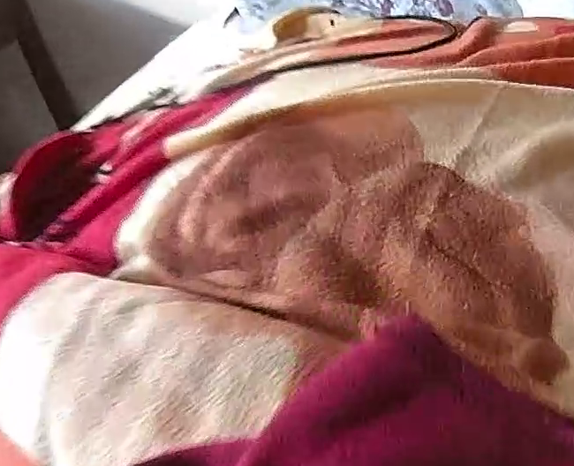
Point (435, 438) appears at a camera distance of 10.6 cm.
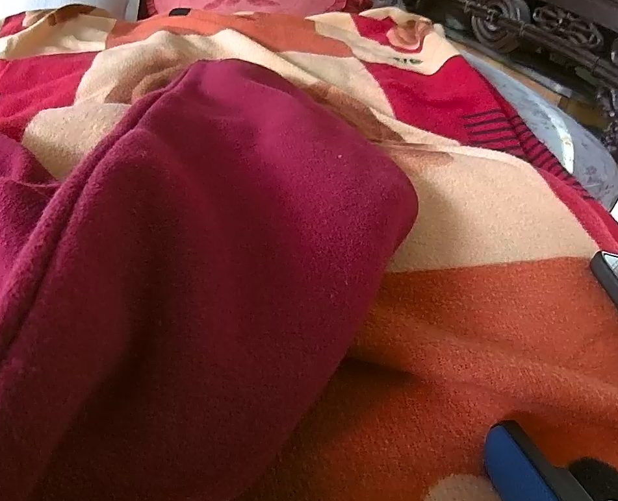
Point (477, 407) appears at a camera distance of 10.2 cm.
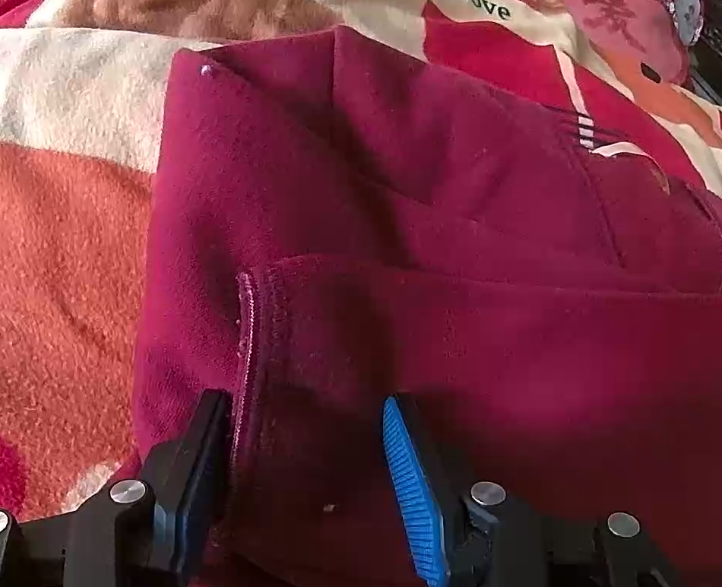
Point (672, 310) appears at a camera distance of 14.7 cm.
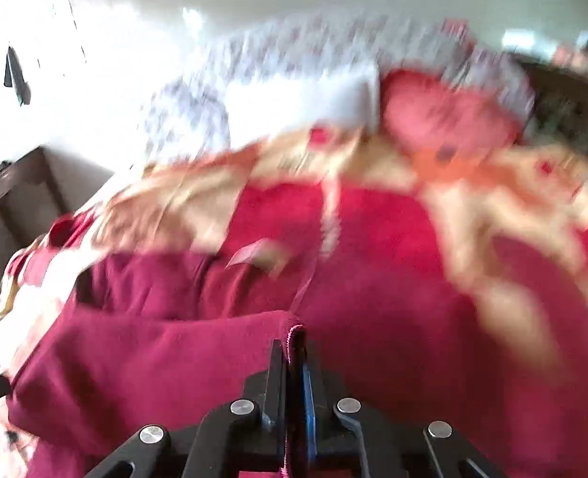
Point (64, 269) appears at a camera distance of 30.0 cm.
